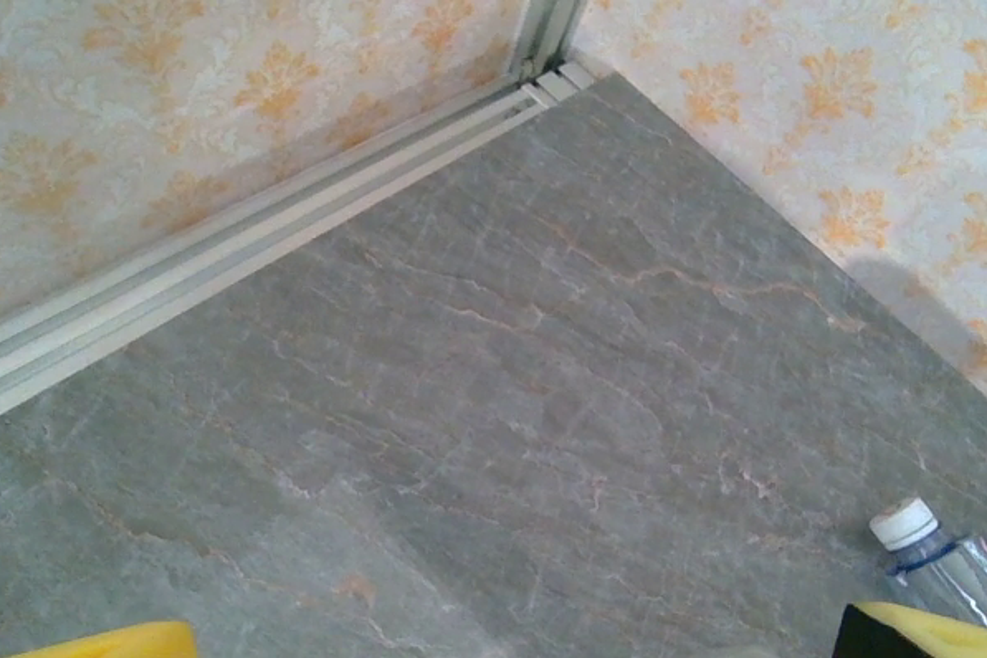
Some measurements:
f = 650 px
Would you agree or disagree that, from the camera's view, the metal rail located at (252, 232) is not on the gripper's left?
disagree
Sweeping your gaze down the frame from its upper edge, which would you notice first, the metal rail located at (252, 232) or the capped bottle located at (936, 554)?
the metal rail
If the metal rail located at (252, 232) were pulled directly toward the capped bottle located at (936, 554), would it move to the right or left in the image?
right
In a coordinate system for this image where y increases upward, would the metal rail located at (252, 232) get a lower y value than the capped bottle located at (936, 554)?
no
